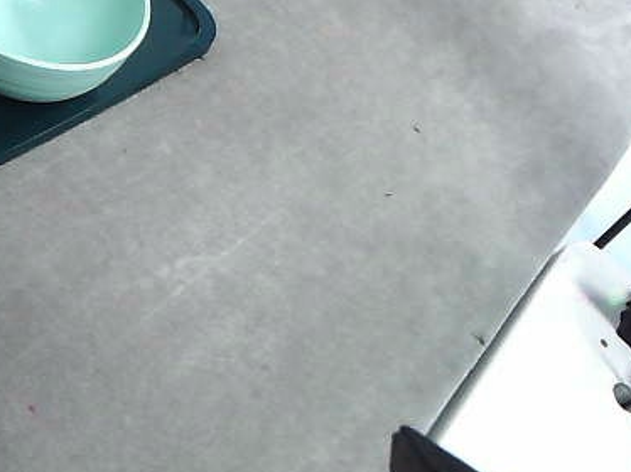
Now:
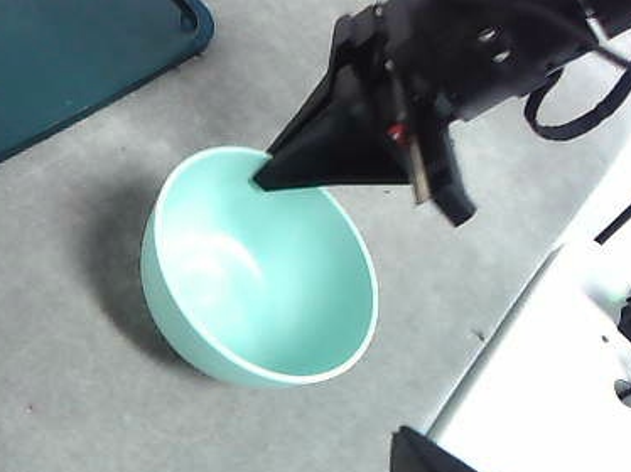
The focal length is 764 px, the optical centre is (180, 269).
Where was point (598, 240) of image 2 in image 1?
[597, 244]
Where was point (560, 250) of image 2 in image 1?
[561, 253]
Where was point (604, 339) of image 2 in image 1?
[603, 343]
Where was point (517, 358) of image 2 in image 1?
[517, 361]
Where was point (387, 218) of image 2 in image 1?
[388, 220]
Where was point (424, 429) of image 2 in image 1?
[424, 430]
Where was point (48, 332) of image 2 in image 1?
[49, 334]
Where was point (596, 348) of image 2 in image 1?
[596, 352]
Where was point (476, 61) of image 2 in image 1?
moved
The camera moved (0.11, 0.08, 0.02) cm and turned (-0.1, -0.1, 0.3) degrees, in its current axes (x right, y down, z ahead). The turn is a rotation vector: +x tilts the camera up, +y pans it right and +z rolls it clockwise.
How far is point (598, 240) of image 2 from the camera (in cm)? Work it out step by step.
In image 1: (597, 244)
Lens distortion: small
Corrected for the turn = (597, 244) rotated by (0.1, 0.1, -0.3) degrees = (599, 240)
Disparity in x = 599 - 598 = 1 px, too small to triangulate
Estimated depth ≈ 56.2 cm
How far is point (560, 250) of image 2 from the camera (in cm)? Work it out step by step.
In image 1: (561, 253)
Lens distortion: small
Corrected for the turn = (561, 253) rotated by (0.1, 0.1, -0.3) degrees = (563, 250)
Disparity in x = 563 - 560 = 3 px, too small to triangulate
Estimated depth ≈ 53.8 cm
